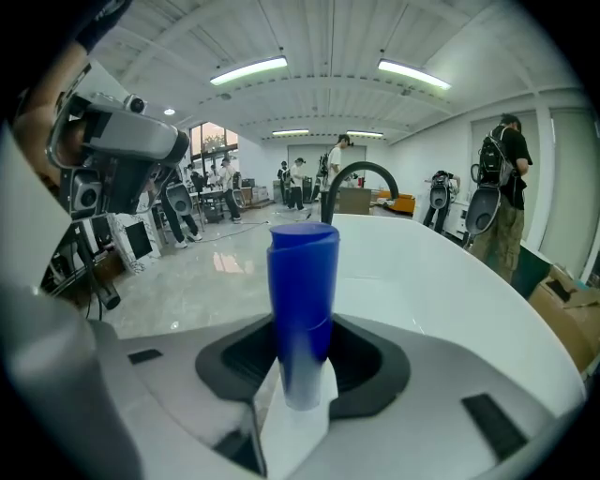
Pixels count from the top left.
How far away from the viewer does the spot at pixel (340, 285) sit?
=> The z-distance from the camera to the spot at pixel (340, 285) is 1.00 m.
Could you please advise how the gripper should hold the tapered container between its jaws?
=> Grip it gently around its sides and keep it upright so that it isn't squashed or tipped.
Which one's nearer, the curved black faucet at (364, 166) or the spot at pixel (415, 318)?
=> Of the two, the curved black faucet at (364, 166) and the spot at pixel (415, 318), the one nearest the camera is the curved black faucet at (364, 166).
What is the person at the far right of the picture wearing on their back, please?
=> A black backpack
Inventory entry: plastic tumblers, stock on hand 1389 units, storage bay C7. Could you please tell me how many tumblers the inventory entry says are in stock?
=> 1389 units
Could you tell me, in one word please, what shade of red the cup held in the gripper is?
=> Blue
